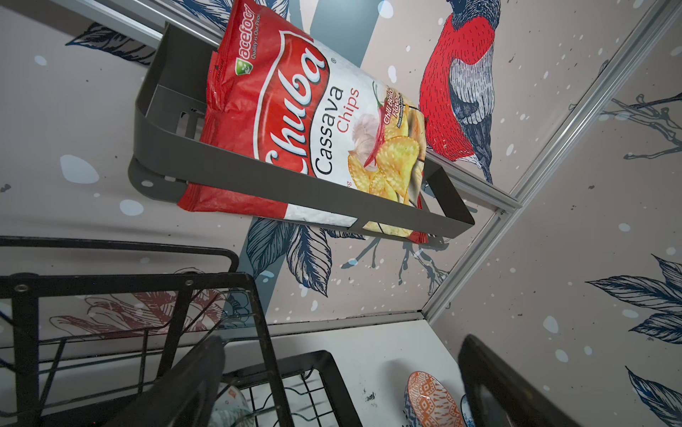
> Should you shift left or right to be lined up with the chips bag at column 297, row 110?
Left.
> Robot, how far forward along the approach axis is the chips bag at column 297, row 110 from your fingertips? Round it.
18 cm.
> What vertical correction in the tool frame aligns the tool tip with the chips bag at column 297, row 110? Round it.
6 cm up.
